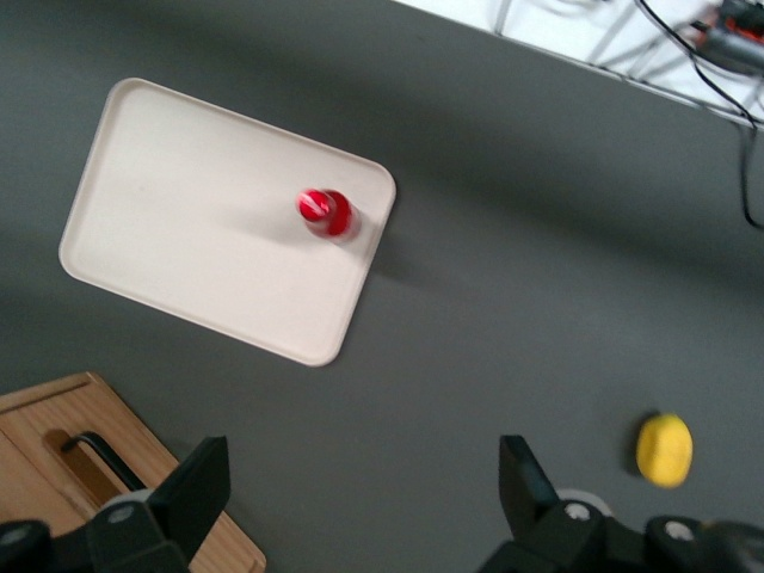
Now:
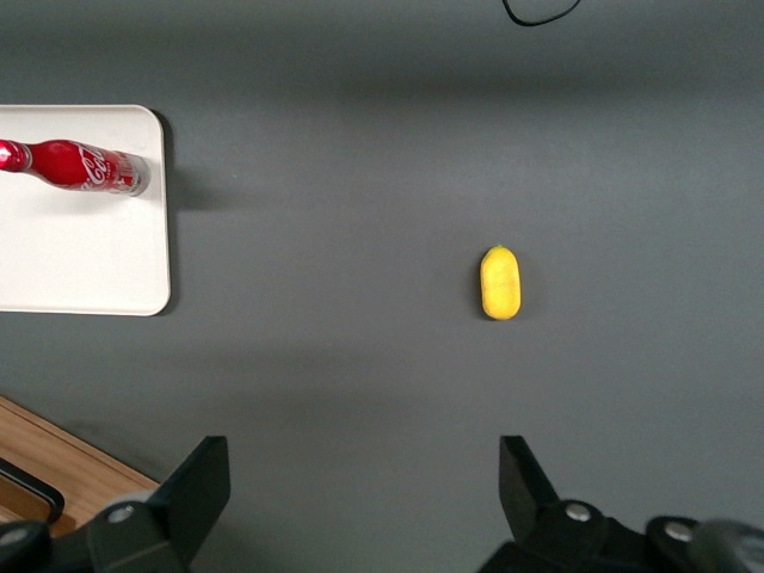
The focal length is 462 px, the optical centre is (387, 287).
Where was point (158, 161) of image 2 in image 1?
[376, 221]
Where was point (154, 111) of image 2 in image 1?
[394, 178]
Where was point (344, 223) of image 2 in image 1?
[531, 342]
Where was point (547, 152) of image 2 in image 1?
[737, 341]
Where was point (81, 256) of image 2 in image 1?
[259, 282]
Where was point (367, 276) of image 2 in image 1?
[534, 397]
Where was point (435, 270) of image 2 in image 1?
[600, 413]
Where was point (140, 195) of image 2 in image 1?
[343, 245]
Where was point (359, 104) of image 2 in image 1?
[585, 239]
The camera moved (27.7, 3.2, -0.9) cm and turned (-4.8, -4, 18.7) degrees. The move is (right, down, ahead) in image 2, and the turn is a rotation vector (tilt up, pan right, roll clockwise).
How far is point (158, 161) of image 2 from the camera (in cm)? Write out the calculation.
Same point in image 1: (376, 221)
Lens distortion: small
Corrected for the turn = (376, 221) rotated by (4.8, 4, -18.7) degrees = (381, 184)
Disparity in x = 381 - 158 = 223 px
Pixels from centre = 381 - 387 = -6 px
Depth = (focal length * move right - pixels from centre * move ahead) / disparity = (462 * 27.7 - (-6) * (-0.9)) / 223 = (12797.4 - 5.4) / 223 = 12792 / 223 = 57.4 cm
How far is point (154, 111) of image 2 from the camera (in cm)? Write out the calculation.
Same point in image 1: (394, 178)
Lens distortion: small
Corrected for the turn = (394, 178) rotated by (4.8, 4, -18.7) degrees = (384, 135)
Disparity in x = 384 - 154 = 230 px
Pixels from centre = 384 - 387 = -3 px
Depth = (focal length * move right - pixels from centre * move ahead) / disparity = (462 * 27.7 - (-3) * (-0.9)) / 230 = (12797.4 - 2.7) / 230 = 12794.7 / 230 = 55.6 cm
